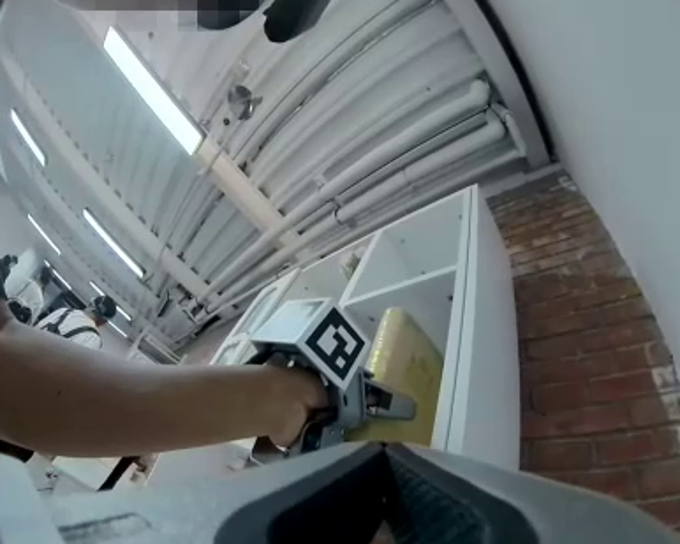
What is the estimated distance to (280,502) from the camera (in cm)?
5.7

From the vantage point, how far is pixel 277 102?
1.678m

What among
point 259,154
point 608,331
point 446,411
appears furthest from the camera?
point 259,154

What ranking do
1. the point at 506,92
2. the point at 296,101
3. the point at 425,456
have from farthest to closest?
the point at 296,101 > the point at 506,92 > the point at 425,456

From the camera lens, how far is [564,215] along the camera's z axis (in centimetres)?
76.6

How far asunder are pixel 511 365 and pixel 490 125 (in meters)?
1.112

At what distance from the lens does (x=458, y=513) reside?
5.0 centimetres

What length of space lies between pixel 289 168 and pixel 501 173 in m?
1.491

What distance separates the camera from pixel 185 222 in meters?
2.981

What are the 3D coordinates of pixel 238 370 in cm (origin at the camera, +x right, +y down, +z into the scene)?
(-8.5, 7.8, 20.7)

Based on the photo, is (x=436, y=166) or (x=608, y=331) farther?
(x=436, y=166)

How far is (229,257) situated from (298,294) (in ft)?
7.870

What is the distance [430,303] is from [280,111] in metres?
1.793

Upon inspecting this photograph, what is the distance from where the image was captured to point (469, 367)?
253 millimetres

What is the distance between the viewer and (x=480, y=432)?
230mm

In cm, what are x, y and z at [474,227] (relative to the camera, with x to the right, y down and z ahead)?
(25.3, -8.9, 46.5)

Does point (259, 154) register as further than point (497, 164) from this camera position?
Yes

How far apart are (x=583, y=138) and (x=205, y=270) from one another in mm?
3960

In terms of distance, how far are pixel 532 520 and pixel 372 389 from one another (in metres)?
0.235

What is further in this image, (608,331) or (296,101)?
(296,101)

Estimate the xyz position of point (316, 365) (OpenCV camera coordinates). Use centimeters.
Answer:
(-2.1, 7.7, 21.4)

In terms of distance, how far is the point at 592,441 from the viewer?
28.0cm

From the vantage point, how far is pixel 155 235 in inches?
134.59
